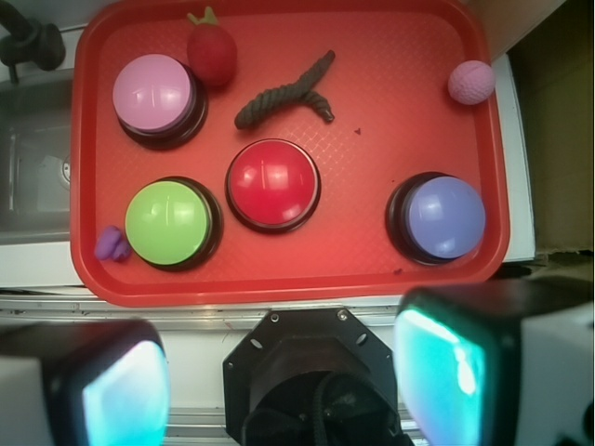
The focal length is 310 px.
(1) what is distance of the green button to the camera
(in centimetres) Reply in plain English.
Solution: Somewhere near 25.2 cm.
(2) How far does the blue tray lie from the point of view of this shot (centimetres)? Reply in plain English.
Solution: I can't spot any blue tray.
(3) i need the depth for the red tray @ [373, 121]
(in centimetres) Reply in plain English.
Solution: Its depth is about 29.9 cm.
(4) Judge whether the surface at [369, 286] lies more than 61 cm away from the camera.
Solution: No
(5) What is the depth value of the surface at [99, 161] (centimetres)? Reply in plain English.
Solution: It's about 29.4 cm away.
